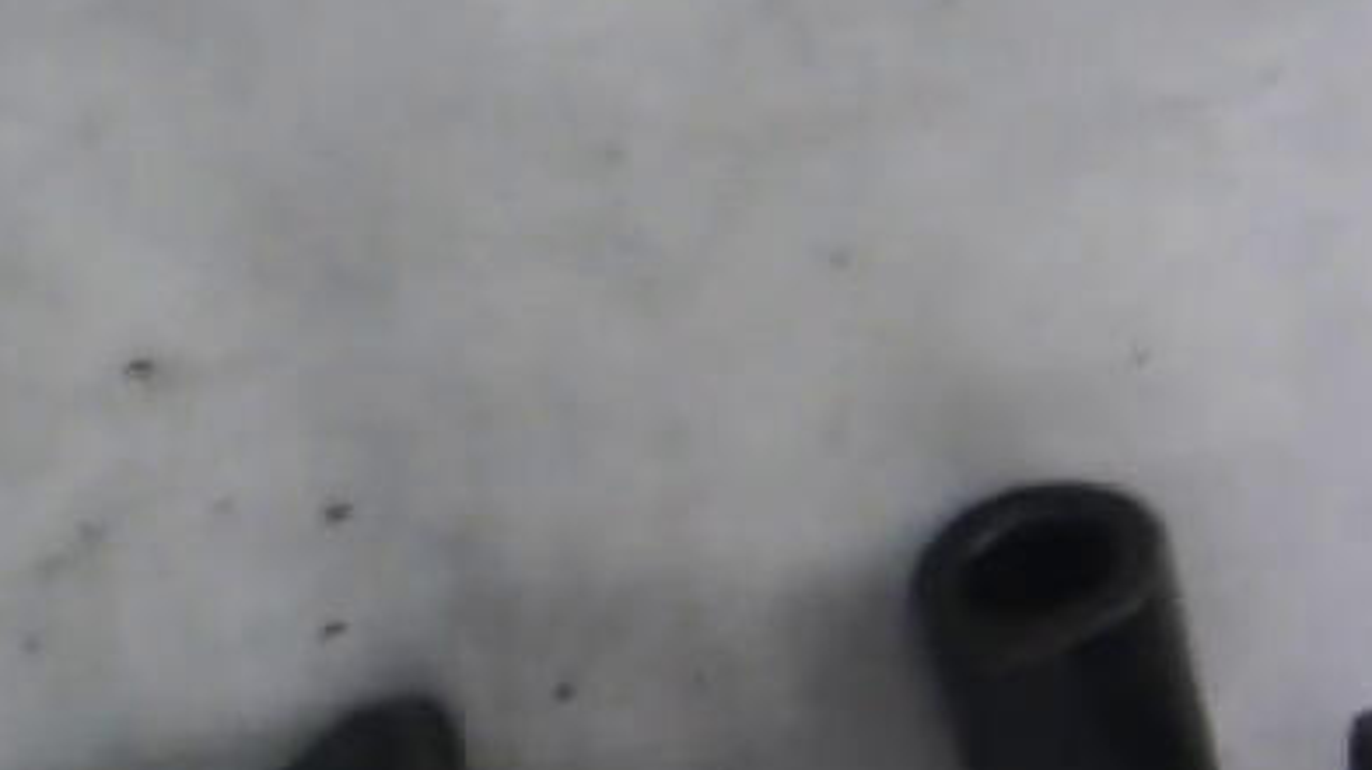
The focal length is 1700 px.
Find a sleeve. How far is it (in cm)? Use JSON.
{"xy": [1079, 733], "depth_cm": 12.0}
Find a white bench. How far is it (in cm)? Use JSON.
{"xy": [848, 12], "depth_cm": 10.4}
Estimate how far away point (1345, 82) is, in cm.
11.7
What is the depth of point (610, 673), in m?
0.120
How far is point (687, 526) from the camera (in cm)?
11.7
